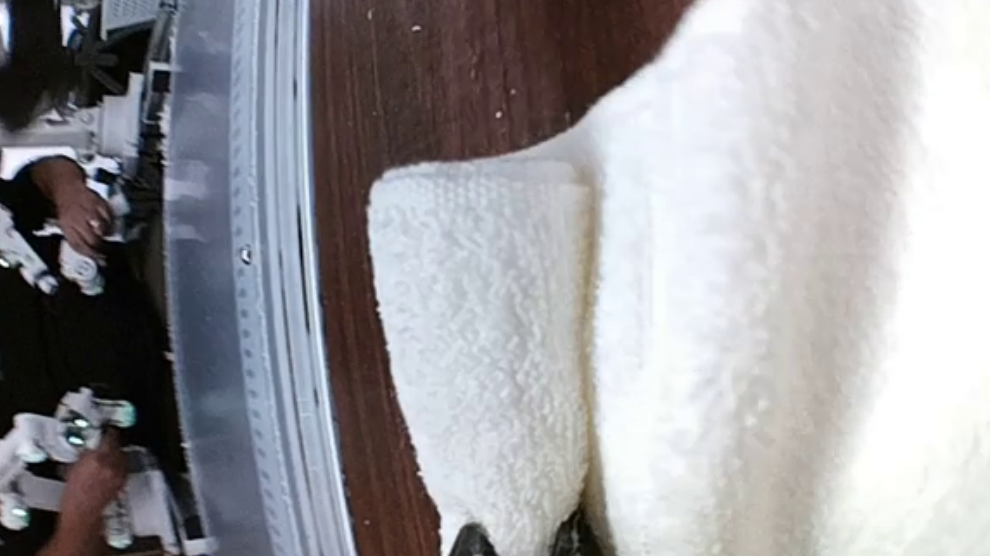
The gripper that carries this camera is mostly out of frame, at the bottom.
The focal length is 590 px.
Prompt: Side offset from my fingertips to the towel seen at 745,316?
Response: 1.0 in to the right to line up with the towel seen at 745,316.

